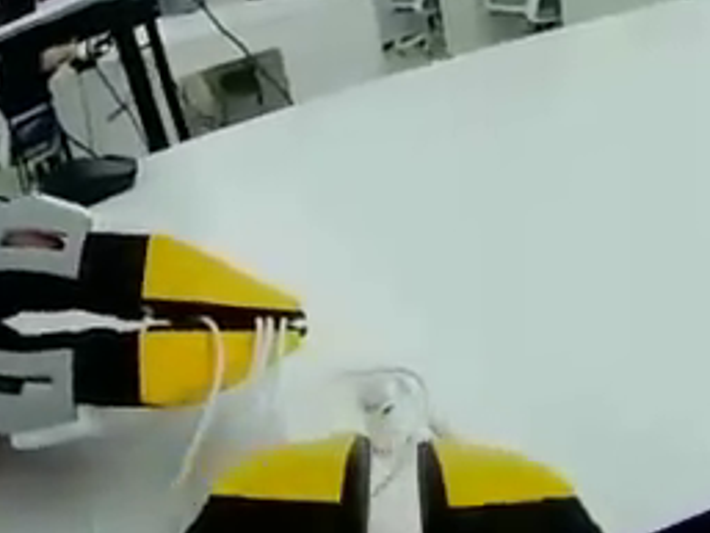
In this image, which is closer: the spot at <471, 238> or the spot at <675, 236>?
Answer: the spot at <675, 236>
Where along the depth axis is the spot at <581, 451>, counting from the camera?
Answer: approx. 0.181 m
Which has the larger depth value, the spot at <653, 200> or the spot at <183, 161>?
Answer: the spot at <183, 161>
